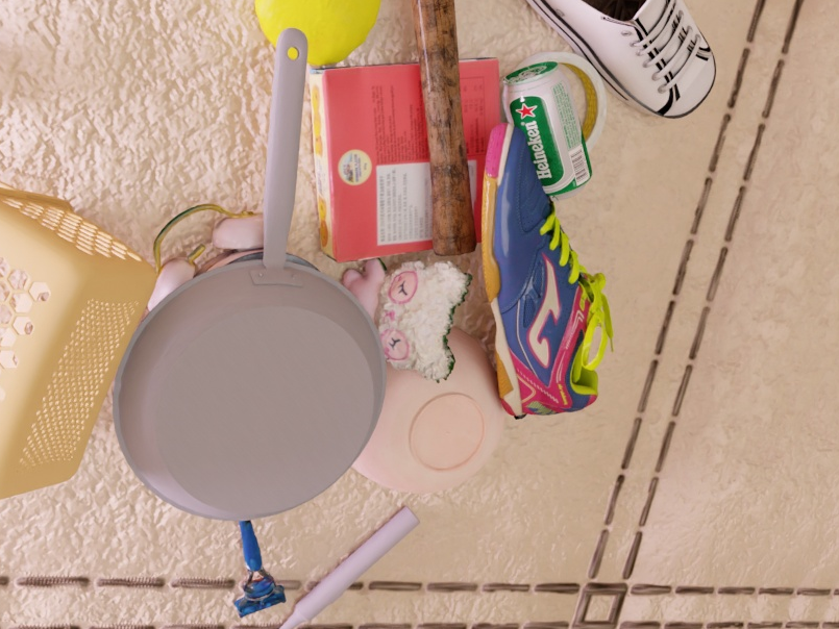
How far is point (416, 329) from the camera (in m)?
0.716
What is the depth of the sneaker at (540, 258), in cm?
73.5
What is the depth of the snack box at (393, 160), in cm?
73.6
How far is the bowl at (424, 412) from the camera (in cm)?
78.5
